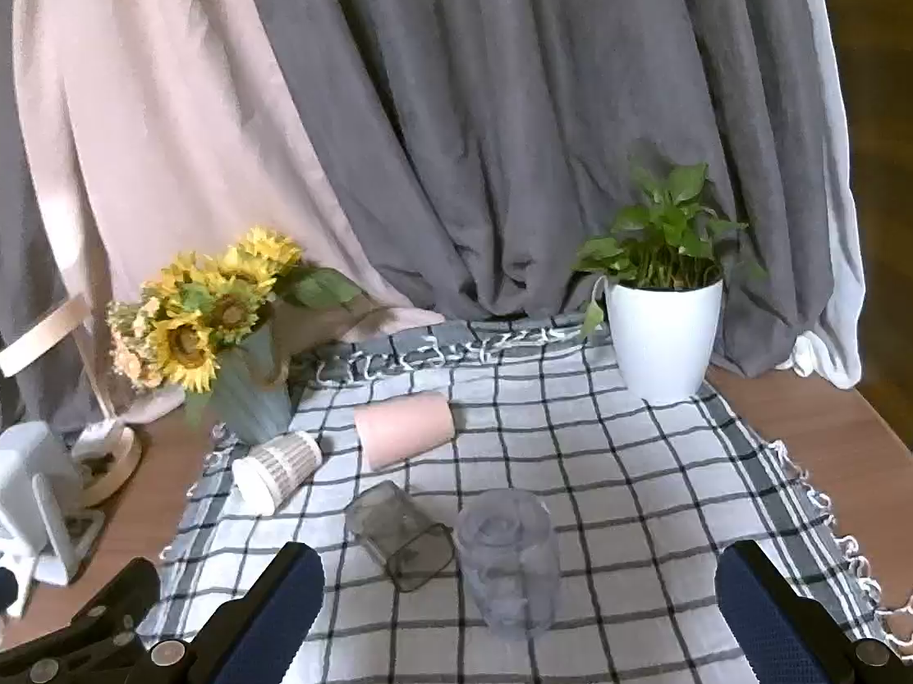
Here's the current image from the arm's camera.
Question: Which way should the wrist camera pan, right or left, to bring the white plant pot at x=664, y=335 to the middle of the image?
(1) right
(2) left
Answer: (1) right

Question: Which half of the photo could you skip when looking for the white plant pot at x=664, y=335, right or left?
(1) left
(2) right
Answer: (1) left

